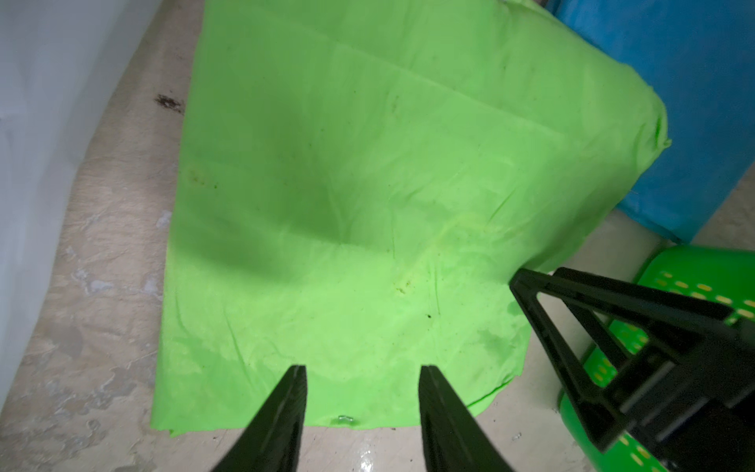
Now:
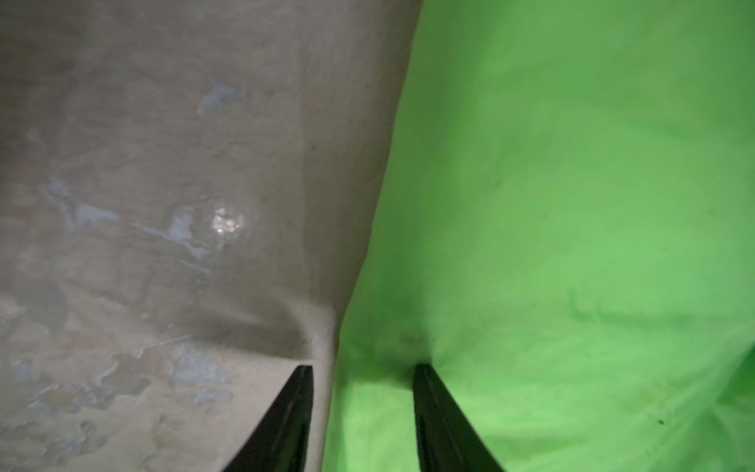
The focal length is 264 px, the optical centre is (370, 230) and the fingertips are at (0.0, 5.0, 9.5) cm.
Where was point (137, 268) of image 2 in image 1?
[126, 312]
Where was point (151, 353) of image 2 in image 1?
[136, 364]
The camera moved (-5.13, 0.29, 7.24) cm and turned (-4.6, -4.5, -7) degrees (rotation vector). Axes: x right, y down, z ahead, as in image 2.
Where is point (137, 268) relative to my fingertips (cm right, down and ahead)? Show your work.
In image 1: (126, 312)
Lens distortion: small
Without the rotation = (126, 312) rotated by (4.6, 4.5, 7) degrees = (159, 258)
Shift in x = 159 - 137 = 22 px
Pixels from centre = 159 - 370 = -211 px
Depth = (focal length * move right - pixels from centre * move ahead) / shift = (264 * (-5.13) - (-211) * 7.24) / 22 = (-1354.32 - (-1527.64)) / 22 = 173.32 / 22 = 7.9 cm
Right of the camera = (x - centre x) * depth / focal length = (137 - 370) * 7.9 / 264 = -7.0 cm
Down from the camera = (y - centre y) * depth / focal length = (268 - 230) * 7.9 / 264 = 1.1 cm
From the fingertips = (right, down, depth) - fingertips = (-7.0, 1.1, 7.9) - (0.0, 5.0, 9.5) = (-7.0, -3.9, -1.6) cm
Would the fingertips close on that exact spot? no
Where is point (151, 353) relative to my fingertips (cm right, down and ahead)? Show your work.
In image 1: (136, 364)
Lens distortion: small, but non-square pixels can throw off triangulation
Estimated depth: about 9.2 cm
Right of the camera: about -7.6 cm
Down from the camera: about 4.0 cm
From the fingertips = (right, down, depth) - fingertips = (-7.6, 4.0, 9.2) - (0.0, 5.0, 9.5) = (-7.6, -1.0, -0.3) cm
Would the fingertips close on that exact spot? no
